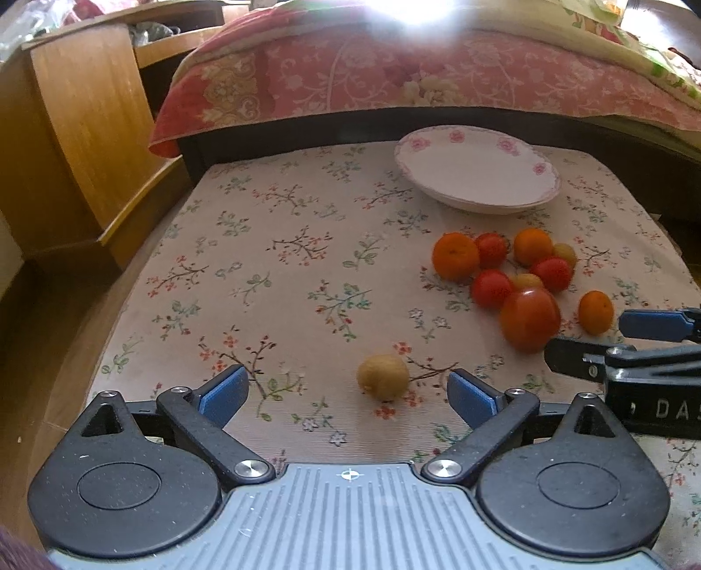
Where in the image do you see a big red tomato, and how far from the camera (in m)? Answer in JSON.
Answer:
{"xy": [530, 318], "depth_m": 0.182}

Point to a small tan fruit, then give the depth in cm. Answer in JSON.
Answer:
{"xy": [382, 377], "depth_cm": 18.1}

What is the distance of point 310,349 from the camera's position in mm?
220

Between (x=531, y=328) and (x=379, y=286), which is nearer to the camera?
(x=531, y=328)

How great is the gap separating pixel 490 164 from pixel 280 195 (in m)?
0.249

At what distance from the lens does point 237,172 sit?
1.276ft

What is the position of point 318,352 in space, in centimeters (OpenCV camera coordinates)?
(-2.2, 3.7, 21.9)

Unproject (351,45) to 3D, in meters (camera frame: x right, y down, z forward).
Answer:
(0.000, -0.315, 0.323)

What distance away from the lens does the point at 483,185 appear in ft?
1.054

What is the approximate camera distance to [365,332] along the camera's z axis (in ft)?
0.741

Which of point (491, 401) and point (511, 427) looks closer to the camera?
point (511, 427)

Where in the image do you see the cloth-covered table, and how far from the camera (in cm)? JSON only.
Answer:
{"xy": [263, 263], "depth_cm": 27.6}

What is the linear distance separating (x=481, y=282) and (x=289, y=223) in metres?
0.188

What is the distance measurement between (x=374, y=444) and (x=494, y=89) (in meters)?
0.431

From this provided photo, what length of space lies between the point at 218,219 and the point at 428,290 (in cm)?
23.0

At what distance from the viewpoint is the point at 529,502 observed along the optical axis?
46mm

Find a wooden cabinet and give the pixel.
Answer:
(79, 132)

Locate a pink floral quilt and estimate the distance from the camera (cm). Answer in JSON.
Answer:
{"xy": [394, 79], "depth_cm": 34.3}

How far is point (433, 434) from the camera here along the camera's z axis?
176mm

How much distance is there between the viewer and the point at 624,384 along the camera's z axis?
3.40 inches

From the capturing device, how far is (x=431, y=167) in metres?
0.341

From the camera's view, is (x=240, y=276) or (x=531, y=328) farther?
(x=240, y=276)
